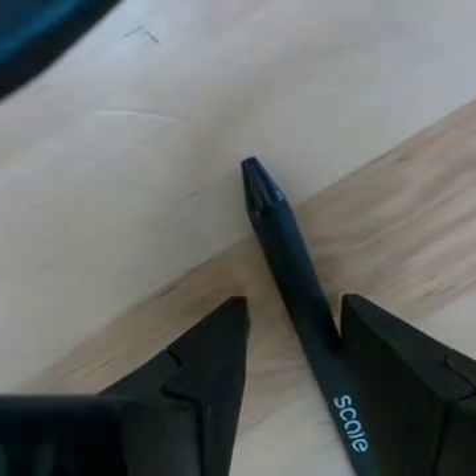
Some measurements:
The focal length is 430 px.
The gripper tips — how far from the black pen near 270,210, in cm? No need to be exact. It's 3 cm.
